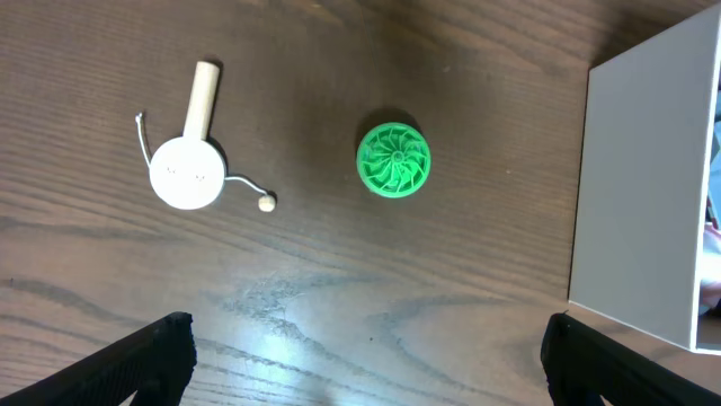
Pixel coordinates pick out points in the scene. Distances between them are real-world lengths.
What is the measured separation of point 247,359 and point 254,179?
132 millimetres

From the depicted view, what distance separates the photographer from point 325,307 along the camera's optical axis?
27.3cm

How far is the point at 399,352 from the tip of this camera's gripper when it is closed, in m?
0.201

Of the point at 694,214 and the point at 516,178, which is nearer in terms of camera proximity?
the point at 694,214

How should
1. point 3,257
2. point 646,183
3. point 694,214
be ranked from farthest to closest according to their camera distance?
point 3,257
point 646,183
point 694,214

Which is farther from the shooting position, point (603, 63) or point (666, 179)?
point (603, 63)

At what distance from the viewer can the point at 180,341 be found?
9.0 centimetres

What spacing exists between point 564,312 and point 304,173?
232mm

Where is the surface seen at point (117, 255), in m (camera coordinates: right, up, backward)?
(-0.176, -0.037, -0.259)

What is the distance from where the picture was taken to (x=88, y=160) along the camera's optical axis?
0.845ft

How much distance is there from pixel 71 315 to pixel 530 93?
0.378 m

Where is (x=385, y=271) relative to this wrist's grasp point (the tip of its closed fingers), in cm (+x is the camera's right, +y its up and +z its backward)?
(1.8, -1.7, -18.1)

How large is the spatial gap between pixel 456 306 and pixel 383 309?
0.057 meters

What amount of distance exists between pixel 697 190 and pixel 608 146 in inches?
3.12

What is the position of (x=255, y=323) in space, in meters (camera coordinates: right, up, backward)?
(-0.079, -0.087, -0.268)

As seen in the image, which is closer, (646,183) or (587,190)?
(646,183)

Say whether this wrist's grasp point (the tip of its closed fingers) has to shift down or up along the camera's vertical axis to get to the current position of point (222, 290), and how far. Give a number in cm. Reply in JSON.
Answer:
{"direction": "down", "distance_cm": 2.9}

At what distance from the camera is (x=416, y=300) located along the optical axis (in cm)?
27.9

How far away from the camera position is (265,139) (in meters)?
0.269

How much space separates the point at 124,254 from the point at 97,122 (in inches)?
3.78

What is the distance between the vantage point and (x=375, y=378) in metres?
0.276

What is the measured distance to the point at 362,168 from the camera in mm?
251

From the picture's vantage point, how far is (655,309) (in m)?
0.207

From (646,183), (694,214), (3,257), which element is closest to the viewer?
(694,214)

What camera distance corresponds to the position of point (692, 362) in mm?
298

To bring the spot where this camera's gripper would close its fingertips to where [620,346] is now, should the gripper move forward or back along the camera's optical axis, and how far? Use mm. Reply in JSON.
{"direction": "back", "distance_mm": 21}

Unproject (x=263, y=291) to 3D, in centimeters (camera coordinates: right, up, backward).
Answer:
(-7.4, -6.4, -26.9)
